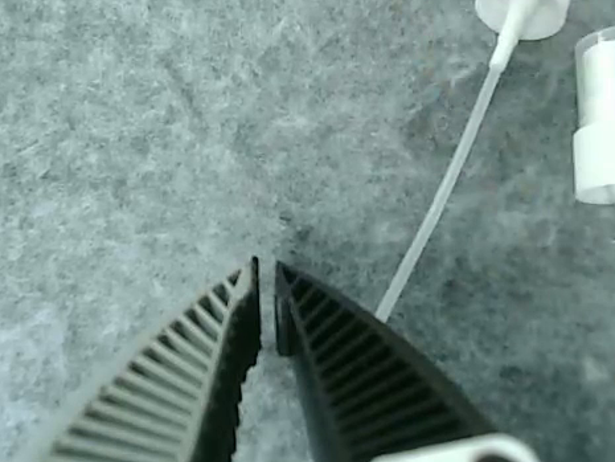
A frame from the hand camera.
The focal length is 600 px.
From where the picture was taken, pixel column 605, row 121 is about 129 millimeters away.
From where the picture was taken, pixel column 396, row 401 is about 91 millimeters away.
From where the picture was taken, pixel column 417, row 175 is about 146 millimeters away.
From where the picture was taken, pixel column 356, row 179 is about 147 millimeters away.
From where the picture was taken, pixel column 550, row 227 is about 141 millimeters away.
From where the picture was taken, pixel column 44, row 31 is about 162 millimeters away.
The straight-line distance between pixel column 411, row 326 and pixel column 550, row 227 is 41 millimeters.
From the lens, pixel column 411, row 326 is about 140 millimeters away.
